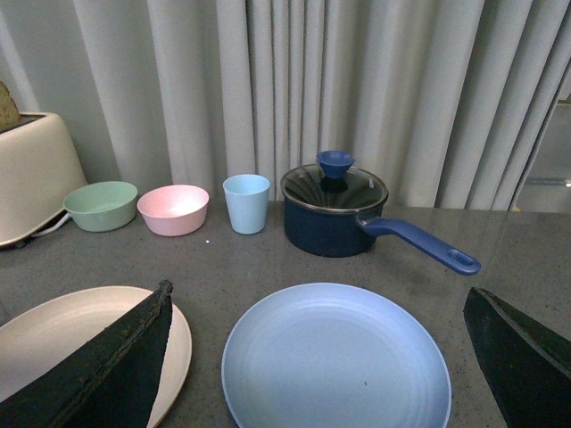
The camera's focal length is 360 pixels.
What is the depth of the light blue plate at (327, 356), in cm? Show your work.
Real size ≈ 22.3 cm
Edge pixels: (223, 355), (441, 355)
Size in the image = 441 - 223 = 218 px
Distance = focal length × real size / size in the image = 360 × 22.3 / 218 = 36.8 cm
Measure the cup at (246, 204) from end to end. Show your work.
Real size ≈ 10.9 cm
Edge pixels: (246, 174), (246, 234)
Size in the image = 234 - 174 = 60 px
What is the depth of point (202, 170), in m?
0.697
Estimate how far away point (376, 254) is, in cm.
56.4
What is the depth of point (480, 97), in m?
0.578
